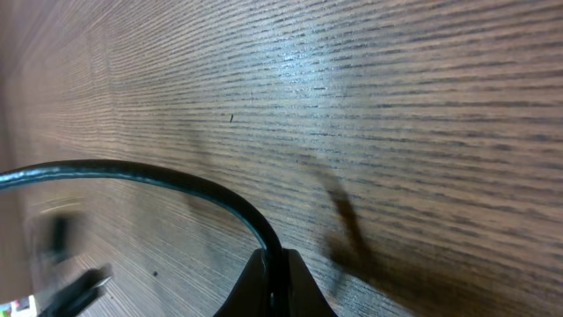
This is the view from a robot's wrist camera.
**Question:** What's the depth of the spot at pixel (178,237) in this frame?
(A) 35.4 cm (B) 17.1 cm
**Answer:** B

**Question:** What is the direct line distance between the spot at pixel (253,81) and the spot at pixel (449,197)?
(A) 34.1 cm (B) 12.8 cm (C) 7.9 cm (D) 20.9 cm
**Answer:** C

**Question:** From the camera's point of view, is the spot at pixel (189,49) more than 9.1 cm away?
(A) Yes (B) No
**Answer:** A

**Question:** Which one is more distant from the lens: the spot at pixel (163,67) or the spot at pixel (315,218)?
(A) the spot at pixel (315,218) (B) the spot at pixel (163,67)
**Answer:** B

